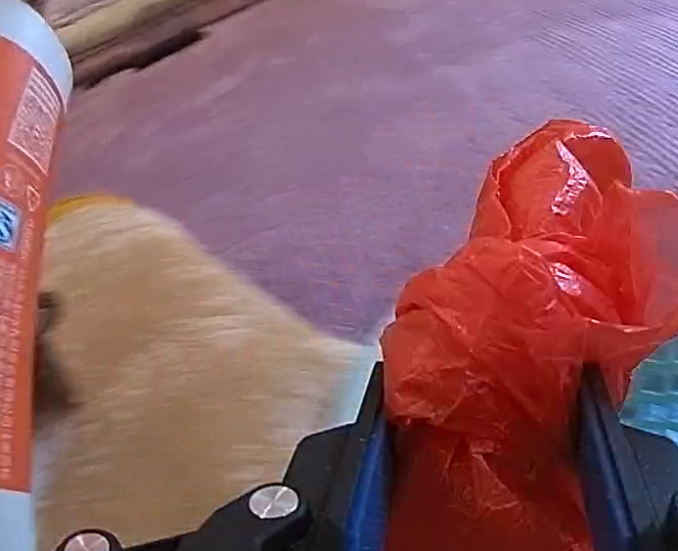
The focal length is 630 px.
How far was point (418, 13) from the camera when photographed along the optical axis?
107.3cm

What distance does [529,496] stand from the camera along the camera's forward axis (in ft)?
0.320

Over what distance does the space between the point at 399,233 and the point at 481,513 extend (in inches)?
20.89

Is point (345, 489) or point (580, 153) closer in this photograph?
point (345, 489)

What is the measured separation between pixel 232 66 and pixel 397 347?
1.152 meters

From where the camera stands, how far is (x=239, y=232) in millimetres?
719

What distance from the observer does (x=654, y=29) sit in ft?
2.556

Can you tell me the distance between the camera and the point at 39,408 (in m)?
0.300

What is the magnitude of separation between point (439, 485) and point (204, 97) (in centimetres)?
107.8

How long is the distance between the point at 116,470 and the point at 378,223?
435mm

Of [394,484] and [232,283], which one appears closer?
[394,484]

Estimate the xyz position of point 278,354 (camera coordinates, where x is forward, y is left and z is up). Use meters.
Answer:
(0.284, 0.028, -0.035)

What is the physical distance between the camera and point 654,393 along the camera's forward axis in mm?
352

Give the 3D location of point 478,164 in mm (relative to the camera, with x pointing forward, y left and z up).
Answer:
(662, -149, 121)

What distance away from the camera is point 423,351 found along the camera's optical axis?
0.340ft

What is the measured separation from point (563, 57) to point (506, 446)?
81.3 cm

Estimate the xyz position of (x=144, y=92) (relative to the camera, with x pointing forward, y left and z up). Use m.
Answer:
(1.242, 0.421, 0.367)

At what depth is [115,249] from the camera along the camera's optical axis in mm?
374

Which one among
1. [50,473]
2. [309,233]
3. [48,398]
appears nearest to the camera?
[50,473]

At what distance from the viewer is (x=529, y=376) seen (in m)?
0.097

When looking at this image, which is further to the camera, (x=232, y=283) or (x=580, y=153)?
(x=232, y=283)

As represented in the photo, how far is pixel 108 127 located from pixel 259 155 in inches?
19.28

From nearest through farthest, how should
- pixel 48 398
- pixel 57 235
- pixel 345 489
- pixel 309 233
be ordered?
pixel 345 489, pixel 48 398, pixel 57 235, pixel 309 233
